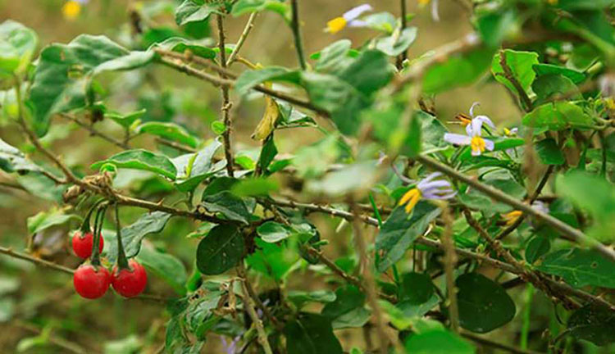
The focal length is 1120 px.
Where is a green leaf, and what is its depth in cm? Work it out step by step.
Pixel: (75, 74)
Edge pixels: (31, 103), (152, 52)
Apparent size = √((152 - 31)² + (103 - 52)²) = 131 px
Real size ≈ 3.0 cm
Depth = focal length · real size / apparent size = 1120 · 3.0 / 131 = 25.6 cm
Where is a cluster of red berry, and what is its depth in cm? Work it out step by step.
Pixel: (102, 276)
Edge pixels: (73, 250), (141, 292)
Apparent size = √((141 - 73)² + (292 - 250)²) = 80 px
Real size ≈ 2.2 cm
Depth = focal length · real size / apparent size = 1120 · 2.2 / 80 = 30.8 cm
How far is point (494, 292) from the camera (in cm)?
32.6
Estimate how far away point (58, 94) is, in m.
0.255
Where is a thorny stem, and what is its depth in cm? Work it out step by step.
Pixel: (225, 102)
Edge pixels: (219, 15), (230, 175)
Apparent size = √((230 - 219)² + (175 - 15)²) = 160 px
Real size ≈ 4.4 cm
Depth = focal length · real size / apparent size = 1120 · 4.4 / 160 = 30.8 cm
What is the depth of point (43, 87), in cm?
25.5
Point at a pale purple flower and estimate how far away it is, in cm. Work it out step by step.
Pixel: (427, 192)
Edge pixels: (398, 203), (449, 183)
Apparent size = √((449 - 398)² + (203 - 183)²) = 55 px
Real size ≈ 1.4 cm
Depth = focal length · real size / apparent size = 1120 · 1.4 / 55 = 28.5 cm
